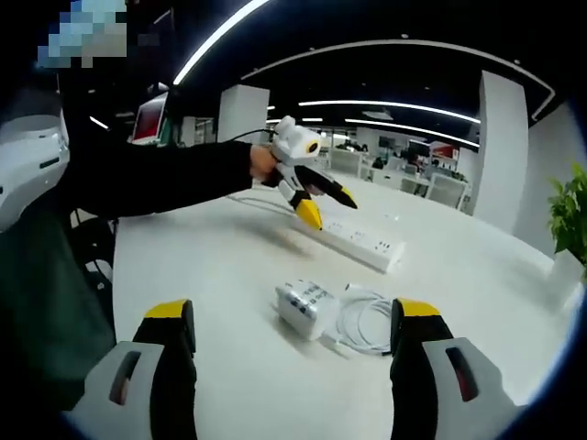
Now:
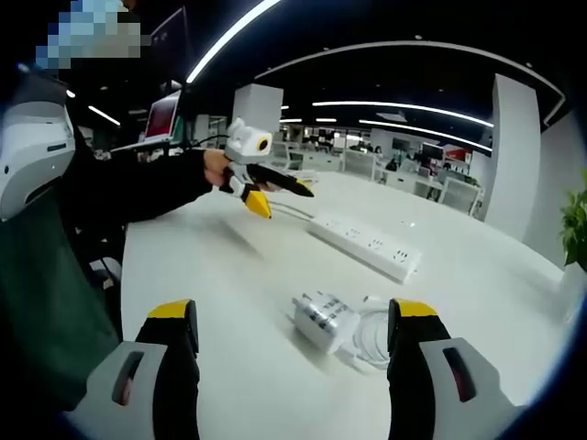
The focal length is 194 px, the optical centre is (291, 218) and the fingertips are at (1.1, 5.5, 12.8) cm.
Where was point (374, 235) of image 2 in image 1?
[357, 227]
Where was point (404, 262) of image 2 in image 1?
[387, 253]
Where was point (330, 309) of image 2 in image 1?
[310, 295]
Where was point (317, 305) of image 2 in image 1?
[298, 292]
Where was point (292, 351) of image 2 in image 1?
[276, 338]
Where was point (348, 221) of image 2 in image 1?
[330, 215]
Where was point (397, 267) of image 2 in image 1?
[379, 257]
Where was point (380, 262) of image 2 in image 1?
[361, 253]
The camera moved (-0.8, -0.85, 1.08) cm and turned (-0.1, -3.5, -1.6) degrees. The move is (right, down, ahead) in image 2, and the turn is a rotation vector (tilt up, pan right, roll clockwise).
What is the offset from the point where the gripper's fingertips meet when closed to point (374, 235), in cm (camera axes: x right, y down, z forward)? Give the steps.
Same point in image 1: (357, 227)
Lens distortion: small
With the camera's turn undone = (357, 227) rotated by (0.1, 3.5, 1.6) degrees = (370, 229)
Disparity in y = 229 - 235 = -6 px, too small to triangulate
Estimated depth ~ 30.0 cm
Right of the camera ~ 13.8 cm
Down from the camera ~ 2.7 cm
From the fingertips = (right, down, depth) - fingertips = (13.8, 2.7, 30.0) - (1.1, 5.5, 12.8) = (12.7, -2.8, 17.2) cm
Between the fingers? no
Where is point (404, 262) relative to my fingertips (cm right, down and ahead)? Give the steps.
Same point in image 1: (387, 253)
Lens distortion: too large to triangulate
Estimated depth ~ 23.8 cm
Right of the camera ~ 16.2 cm
Down from the camera ~ 6.3 cm
From the fingertips = (right, down, depth) - fingertips = (16.2, 6.3, 23.8) - (1.1, 5.5, 12.8) = (15.1, 0.8, 11.0) cm
Between the fingers? no
